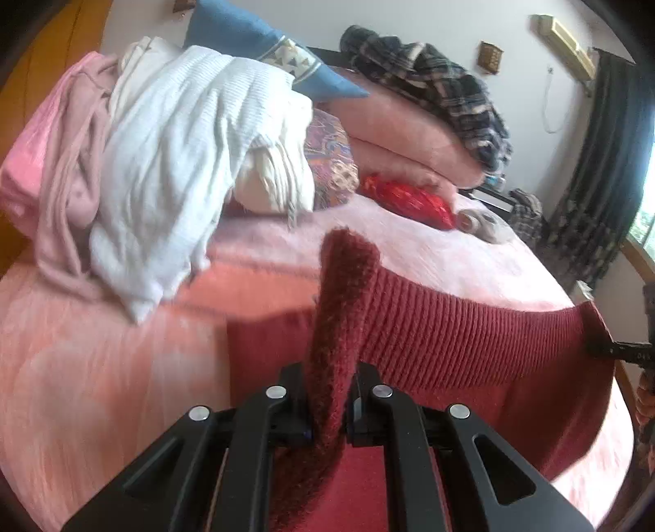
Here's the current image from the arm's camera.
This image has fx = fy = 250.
depth to pixel column 184, row 302: 30.7 cm
pixel column 229, row 349 camera distance: 25.9 cm
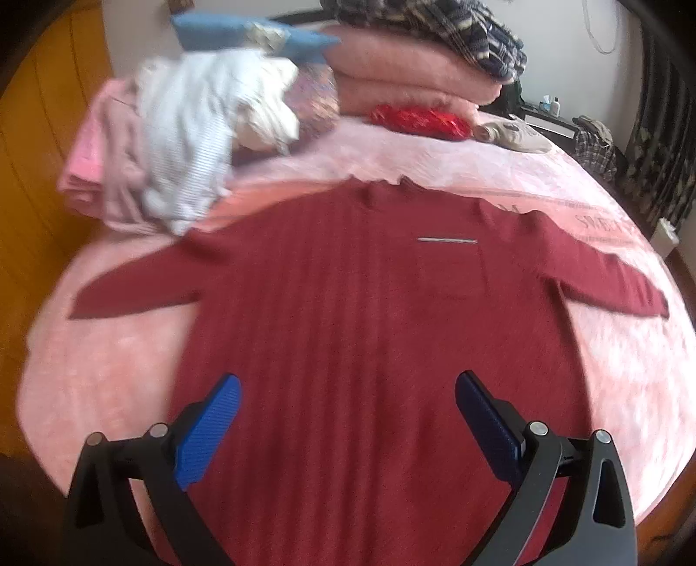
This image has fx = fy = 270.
depth to pixel column 244, row 98: 38.0 cm
pixel column 424, row 450 camera distance: 20.6 cm
